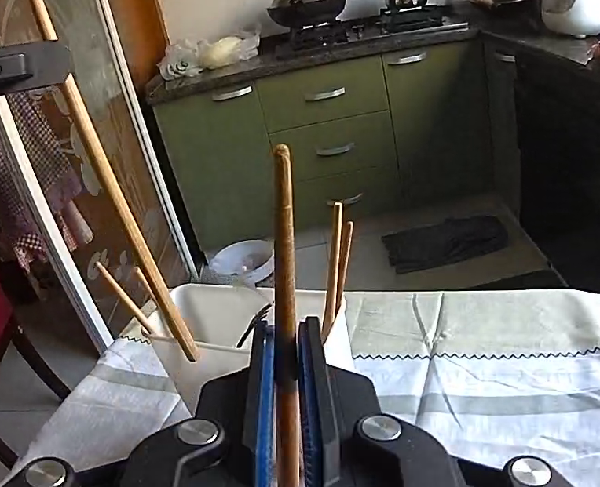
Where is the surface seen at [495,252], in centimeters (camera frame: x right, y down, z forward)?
(73.5, 3.7, 171.6)

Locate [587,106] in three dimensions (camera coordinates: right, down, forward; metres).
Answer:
(0.713, -0.328, 1.007)

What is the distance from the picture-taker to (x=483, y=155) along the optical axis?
72.03 inches

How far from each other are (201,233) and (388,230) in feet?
2.557

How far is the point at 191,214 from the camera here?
193.7 cm

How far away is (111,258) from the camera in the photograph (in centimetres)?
124.8

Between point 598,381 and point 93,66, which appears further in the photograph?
point 93,66

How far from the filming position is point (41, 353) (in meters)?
1.734

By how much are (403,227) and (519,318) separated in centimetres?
155.1

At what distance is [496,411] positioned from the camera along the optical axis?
38.6 cm

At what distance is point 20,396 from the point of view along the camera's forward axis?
5.018 ft

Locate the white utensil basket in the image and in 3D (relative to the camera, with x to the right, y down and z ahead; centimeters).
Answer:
(214, 312), at (-6.7, 5.5, 37.5)

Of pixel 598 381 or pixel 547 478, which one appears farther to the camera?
pixel 598 381

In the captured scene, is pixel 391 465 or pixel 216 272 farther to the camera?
pixel 216 272

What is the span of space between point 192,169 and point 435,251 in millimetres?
983

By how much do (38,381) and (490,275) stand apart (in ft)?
5.583

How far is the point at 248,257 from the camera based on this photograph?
1788 mm

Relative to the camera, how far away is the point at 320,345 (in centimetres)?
10.8
